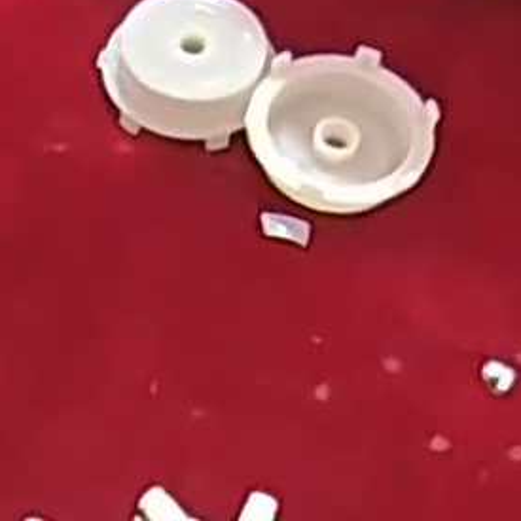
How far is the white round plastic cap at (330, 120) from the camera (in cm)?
42.8
